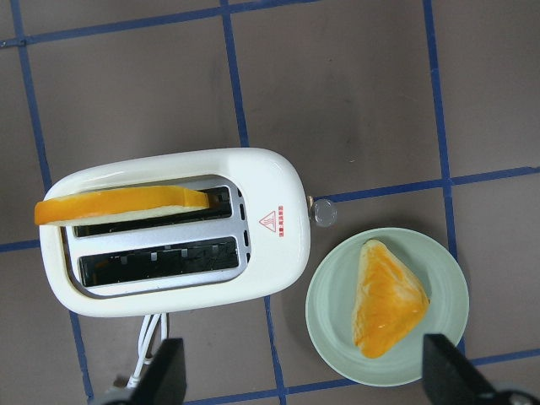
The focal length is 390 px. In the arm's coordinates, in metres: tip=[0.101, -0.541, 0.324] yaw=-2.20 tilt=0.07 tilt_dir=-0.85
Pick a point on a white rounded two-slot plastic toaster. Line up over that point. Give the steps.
White rounded two-slot plastic toaster: pixel (279, 261)
Going straight down, the gripper lands at: (284, 265)
Offset right in the picture ≈ -0.004 m
Offset up in the picture ≈ 0.003 m
Picture right, in the arm's axes = (cos(yaw), sin(yaw)) = (cos(-2.20), sin(-2.20)) = (-0.589, -0.808)
Picture up, in the arm's axes = (-sin(yaw), cos(yaw)) = (0.808, -0.589)
Move = offset right × picture right + offset up × picture up = -0.004 × (-0.589, -0.808) + 0.003 × (0.808, -0.589) = (0.005, 0.001) m
New position = tip + move = (0.101, -0.541) + (0.005, 0.001) = (0.106, -0.540) m
Length of the move = √(0.005² + 0.001²) = 0.005 m
Lined up to begin with (within 0.02 m)? 0.005 < 0.02, so yes
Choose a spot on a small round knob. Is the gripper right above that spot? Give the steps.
Small round knob: pixel (323, 213)
Going straight down, the gripper lands at: (284, 265)
Offset right in the picture ≈ 0.036 m
Offset up in the picture ≈ 0.041 m
Picture right, in the arm's axes = (cos(yaw), sin(yaw)) = (cos(-2.20), sin(-2.20)) = (-0.589, -0.808)
Picture up, in the arm's axes = (-sin(yaw), cos(yaw)) = (0.808, -0.589)
Move = offset right × picture right + offset up × picture up = 0.036 × (-0.589, -0.808) + 0.041 × (0.808, -0.589) = (0.012, -0.053) m
New position = tip + move = (0.101, -0.541) + (0.012, -0.053) = (0.113, -0.594) m
Length of the move = √(0.012² + (-0.053)²) = 0.054 m
Lined up (within 0.02 m)? 0.054 ≥ 0.02, so no
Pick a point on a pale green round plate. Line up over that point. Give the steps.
Pale green round plate: pixel (328, 321)
Going straight down, the gripper lands at: (284, 265)
Offset right in the picture ≈ 0.060 m
Offset up in the picture ≈ -0.107 m
Picture right, in the arm's axes = (cos(yaw), sin(yaw)) = (cos(-2.20), sin(-2.20)) = (-0.589, -0.808)
Picture up, in the arm's axes = (-sin(yaw), cos(yaw)) = (0.808, -0.589)
Move = offset right × picture right + offset up × picture up = 0.060 × (-0.589, -0.808) + (-0.107) × (0.808, -0.589) = (-0.122, 0.015) m
New position = tip + move = (0.101, -0.541) + (-0.122, 0.015) = (-0.021, -0.526) m
Length of the move = √((-0.122)² + 0.015²) = 0.123 m
Lined up to begin with (within 0.02 m)? 0.123 ≥ 0.02, so no
